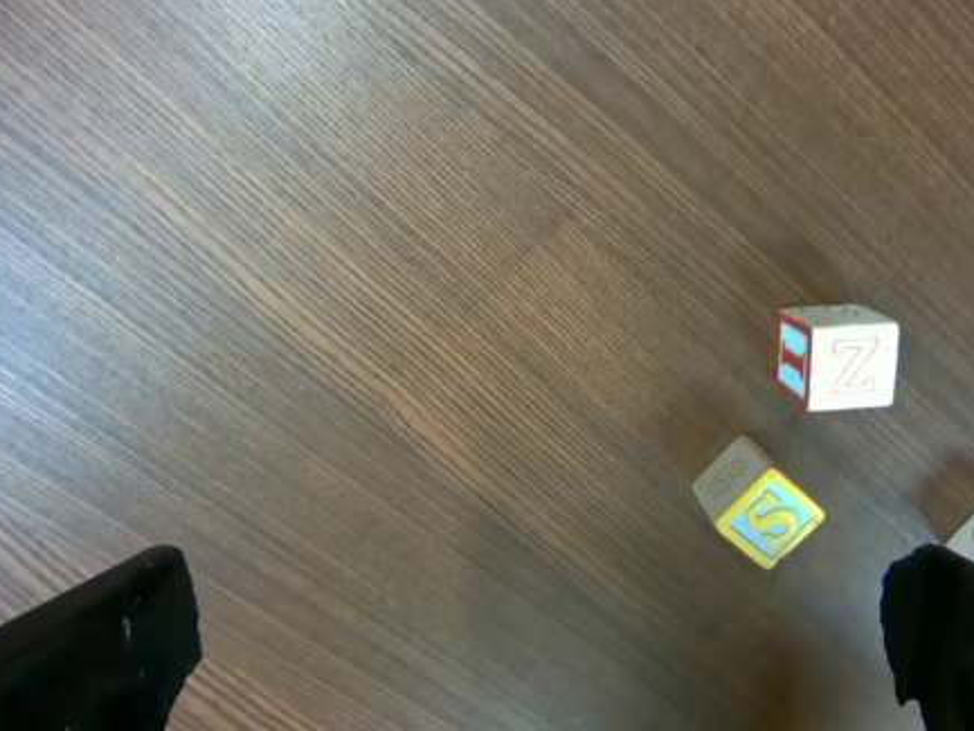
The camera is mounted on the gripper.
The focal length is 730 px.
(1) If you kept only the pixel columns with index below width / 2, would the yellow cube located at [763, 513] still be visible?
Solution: no
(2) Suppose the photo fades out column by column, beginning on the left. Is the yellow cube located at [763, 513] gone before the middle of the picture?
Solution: no
